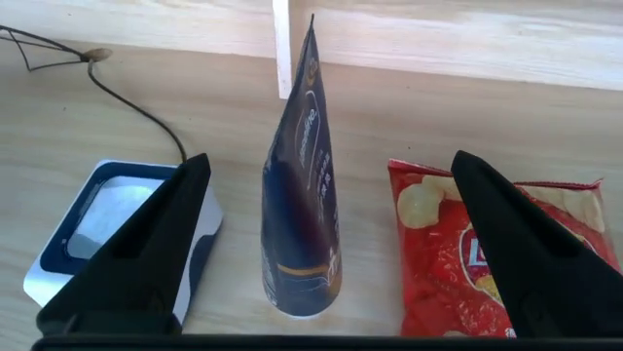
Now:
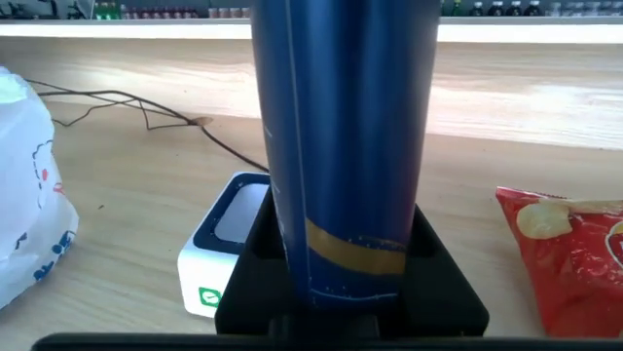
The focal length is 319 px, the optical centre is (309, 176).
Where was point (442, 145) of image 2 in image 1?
[367, 82]
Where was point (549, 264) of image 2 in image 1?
[412, 255]
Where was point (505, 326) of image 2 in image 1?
[372, 305]
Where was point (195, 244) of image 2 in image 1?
[41, 266]
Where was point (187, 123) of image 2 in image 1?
[80, 59]
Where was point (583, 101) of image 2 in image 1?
[514, 31]
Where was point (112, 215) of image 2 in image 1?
out of view
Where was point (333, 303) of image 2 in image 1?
moved
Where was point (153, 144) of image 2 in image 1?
[35, 93]
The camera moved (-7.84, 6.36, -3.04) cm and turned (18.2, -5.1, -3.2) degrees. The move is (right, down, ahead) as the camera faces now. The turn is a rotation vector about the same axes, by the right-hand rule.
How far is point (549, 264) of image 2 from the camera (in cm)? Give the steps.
In image 1: (412, 255)
Lens distortion: small
Without the rotation = (412, 255) rotated by (-18.2, 5.1, 3.2) degrees = (455, 390)
Disparity in y = 390 - 264 = 126 px
Pixels from centre = 390 - 176 = 214 px
Depth = (focal length · move down - pixels from centre · move ahead) / disparity = (319 · 6.36 - 214 · (-3.04)) / 126 = (2028.84 - (-650.56)) / 126 = 2679.4 / 126 = 21.3 cm
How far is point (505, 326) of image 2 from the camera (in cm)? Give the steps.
In image 1: (372, 305)
Lens distortion: small
Without the rotation = (372, 305) rotated by (-18.2, 5.1, 3.2) degrees = (407, 457)
Disparity in y = 457 - 326 = 131 px
Pixels from centre = 457 - 176 = 281 px
Depth = (focal length · move down - pixels from centre · move ahead) / disparity = (319 · 6.36 - 281 · (-3.04)) / 131 = (2028.84 - (-854.24)) / 131 = 2883.08 / 131 = 22.0 cm
